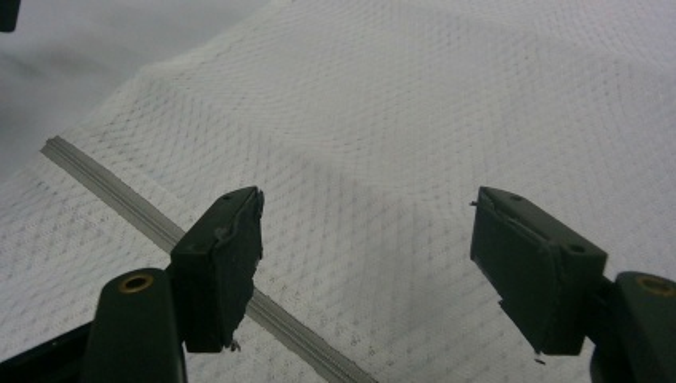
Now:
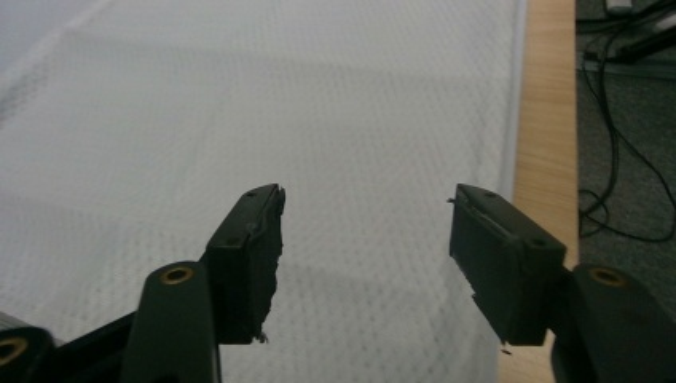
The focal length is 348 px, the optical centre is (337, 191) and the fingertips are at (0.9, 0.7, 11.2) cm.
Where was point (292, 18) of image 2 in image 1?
[593, 7]
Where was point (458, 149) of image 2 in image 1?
out of view
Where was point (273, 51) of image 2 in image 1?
[574, 42]
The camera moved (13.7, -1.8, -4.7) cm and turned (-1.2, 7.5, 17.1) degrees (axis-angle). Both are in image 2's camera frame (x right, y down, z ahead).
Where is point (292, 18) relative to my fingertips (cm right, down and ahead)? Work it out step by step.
Match in image 1: (593, 7)
Lens distortion: small
With the camera's turn undone = (593, 7) rotated by (1.2, -7.5, -17.1) degrees = (472, -46)
Shift in x = 472 - 292 = 180 px
Pixels from centre = 472 - 337 = 135 px
Depth = (focal length * move right - pixels from centre * move ahead) / shift = (348 * 13.7 - 135 * (-4.7)) / 180 = (4767.6 - (-634.5)) / 180 = 5402.1 / 180 = 30.0 cm
Right of the camera = (x - centre x) * depth / focal length = (292 - 337) * 30.0 / 348 = -3.9 cm
Down from the camera = (y - centre y) * depth / focal length = (18 - 191) * 30.0 / 348 = -14.9 cm
From the fingertips = (right, down, depth) - fingertips = (-3.9, -14.9, 30.0) - (0.9, 0.7, 11.2) = (-4.8, -15.6, 18.8) cm
Would the fingertips close on that exact spot? no
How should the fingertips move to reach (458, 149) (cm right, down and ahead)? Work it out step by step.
Match in image 1: out of view, so can't triangulate
Depth by eye ≈ 21.3 cm
Right of the camera = (x - centre x) * depth / focal length = (458 - 337) * 21.3 / 348 = 7.4 cm
Down from the camera = (y - centre y) * depth / focal length = (149 - 191) * 21.3 / 348 = -2.6 cm
From the fingertips = (right, down, depth) - fingertips = (7.4, -2.6, 21.3) - (0.9, 0.7, 11.2) = (6.5, -3.3, 10.1) cm
Would the fingertips close on that exact spot? no
